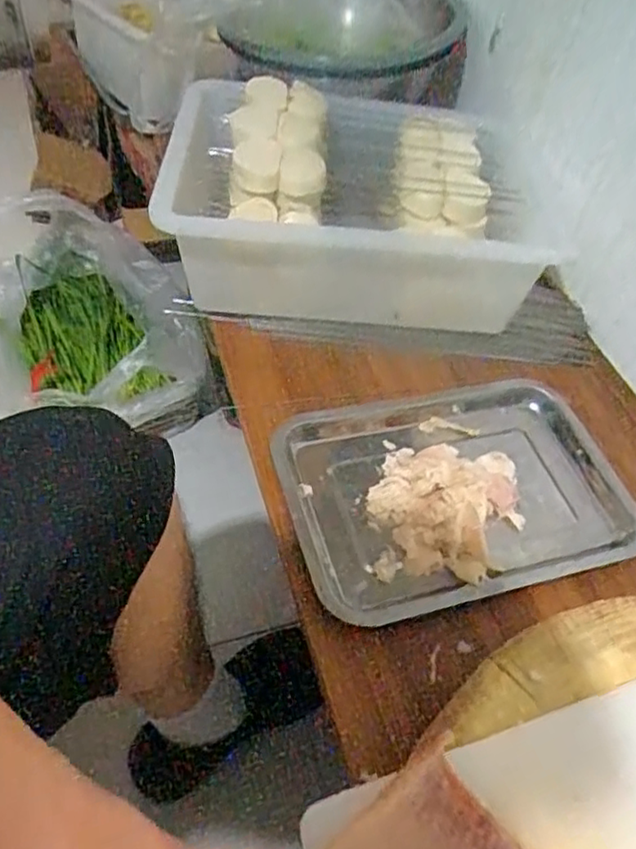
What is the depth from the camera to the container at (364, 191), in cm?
75.2
